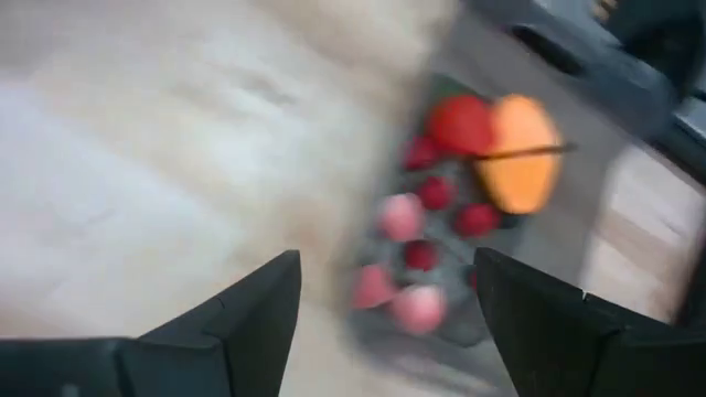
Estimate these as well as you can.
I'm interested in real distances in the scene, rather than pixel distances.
The distance separating the spot at <115, 53> and the spot at <432, 82> is roughly 20.4 centimetres.
The distance from the camera to the spot at <432, 82> is 25.7 centimetres.
In camera coordinates, the spot at <403, 365> has a depth of 23.6 centimetres.
